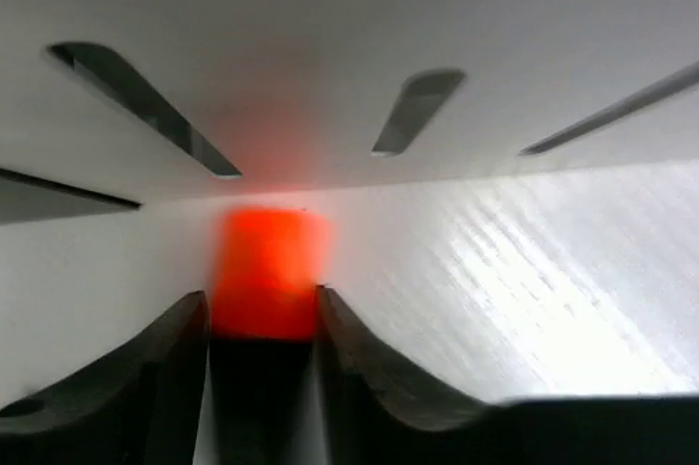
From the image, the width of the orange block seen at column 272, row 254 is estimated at 2.8 cm.
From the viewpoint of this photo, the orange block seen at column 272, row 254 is 15.0 cm away.
